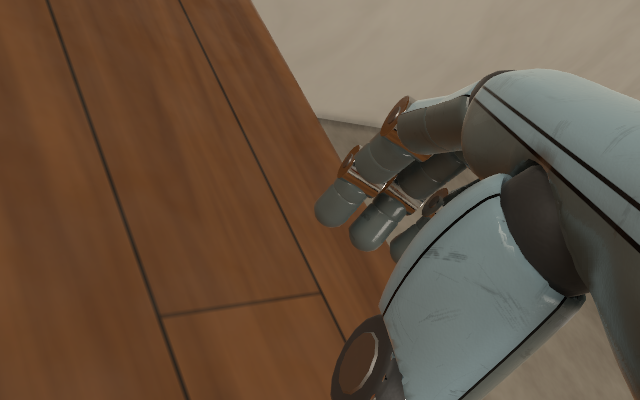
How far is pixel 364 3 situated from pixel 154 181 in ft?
5.070

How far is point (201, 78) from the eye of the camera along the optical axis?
0.453m

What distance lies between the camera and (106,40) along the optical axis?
1.345ft

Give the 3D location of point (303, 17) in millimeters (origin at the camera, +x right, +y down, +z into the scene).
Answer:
(-47, -522, 1709)

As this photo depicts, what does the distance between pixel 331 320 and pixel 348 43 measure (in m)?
1.628

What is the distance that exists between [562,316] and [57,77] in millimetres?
337

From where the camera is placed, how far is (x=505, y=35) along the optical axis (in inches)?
89.75

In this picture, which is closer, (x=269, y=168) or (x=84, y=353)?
(x=84, y=353)

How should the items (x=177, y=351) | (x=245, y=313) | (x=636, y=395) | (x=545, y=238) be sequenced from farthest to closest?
(x=245, y=313)
(x=177, y=351)
(x=545, y=238)
(x=636, y=395)

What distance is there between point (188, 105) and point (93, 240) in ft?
0.488

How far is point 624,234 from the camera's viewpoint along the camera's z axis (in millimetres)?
77

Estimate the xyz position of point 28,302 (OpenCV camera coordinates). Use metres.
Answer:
(-0.128, 0.045, 0.263)

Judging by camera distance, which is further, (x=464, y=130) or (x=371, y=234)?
(x=371, y=234)

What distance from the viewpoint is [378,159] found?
218 mm

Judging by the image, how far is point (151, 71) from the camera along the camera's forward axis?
42.0 centimetres

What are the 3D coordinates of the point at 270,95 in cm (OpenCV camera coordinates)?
(-4.1, -8.8, 50.1)

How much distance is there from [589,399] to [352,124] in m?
1.332

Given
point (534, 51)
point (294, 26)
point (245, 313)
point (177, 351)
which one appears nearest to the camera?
point (177, 351)

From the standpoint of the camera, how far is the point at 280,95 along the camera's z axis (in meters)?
0.511

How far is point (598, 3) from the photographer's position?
2.387 meters

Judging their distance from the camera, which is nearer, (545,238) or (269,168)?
(545,238)

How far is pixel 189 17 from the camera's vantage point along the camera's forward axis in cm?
49.7

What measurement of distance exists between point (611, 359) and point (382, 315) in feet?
8.919
